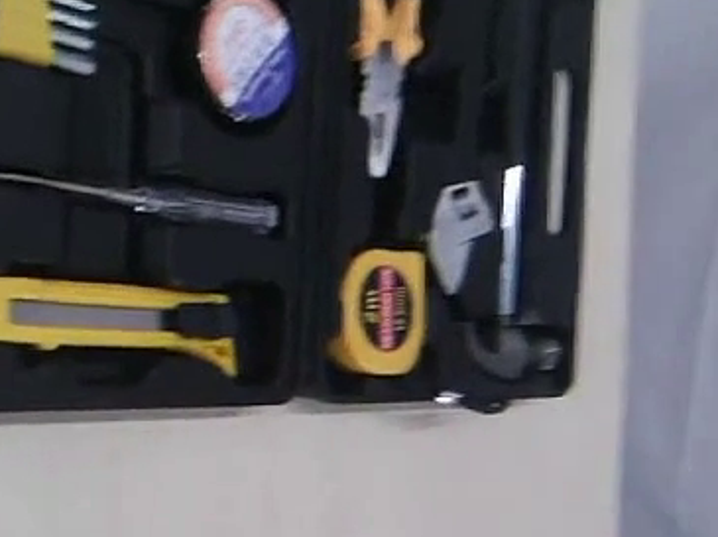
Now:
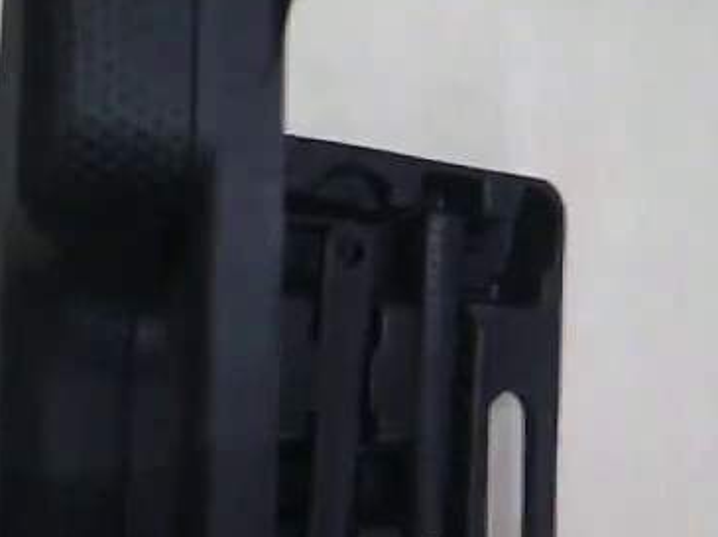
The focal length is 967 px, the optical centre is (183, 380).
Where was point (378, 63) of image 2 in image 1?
out of view
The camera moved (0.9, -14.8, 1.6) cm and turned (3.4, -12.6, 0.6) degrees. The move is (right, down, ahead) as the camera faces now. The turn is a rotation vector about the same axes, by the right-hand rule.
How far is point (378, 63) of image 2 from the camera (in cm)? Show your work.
In image 1: out of view, so can't triangulate
Depth ≈ 38.2 cm
